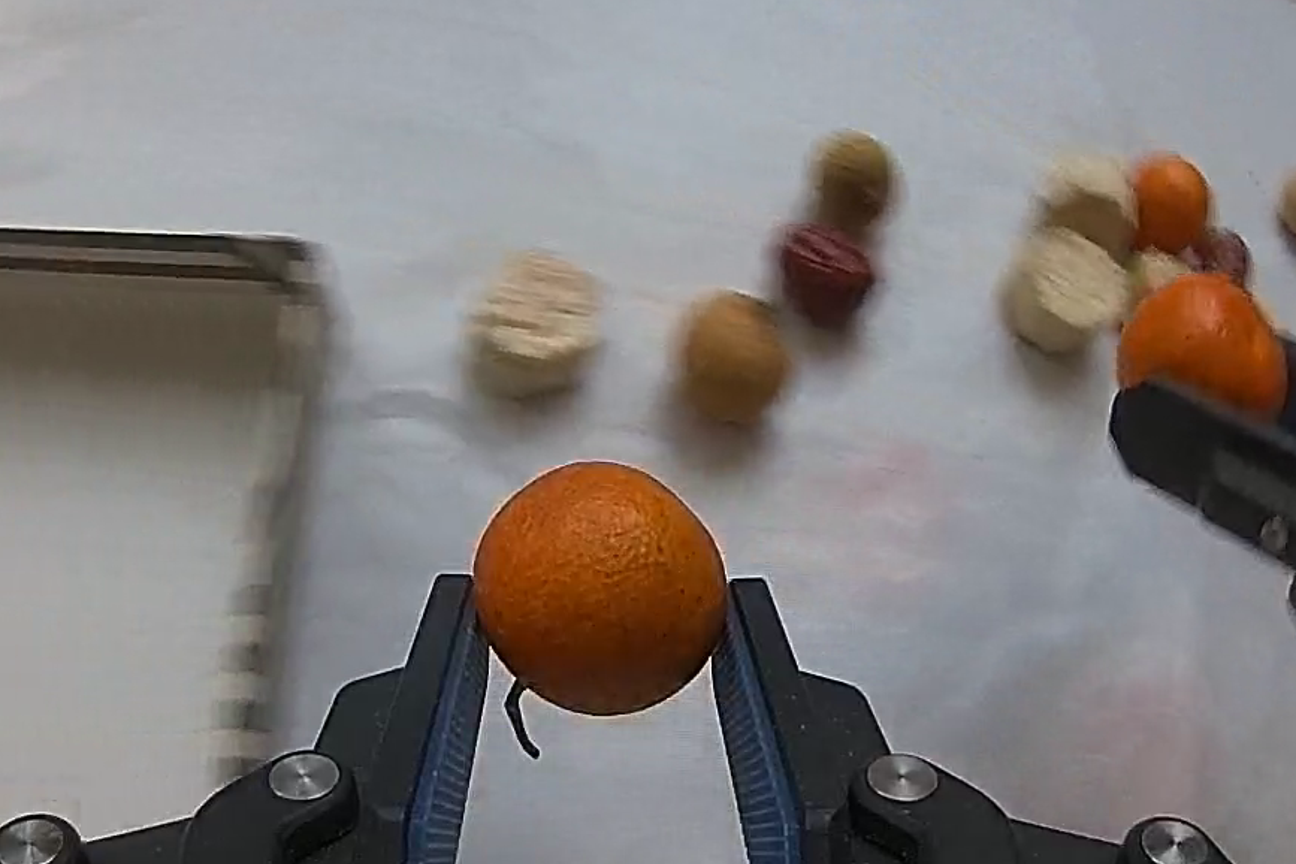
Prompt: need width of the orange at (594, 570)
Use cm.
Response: roughly 2.9cm

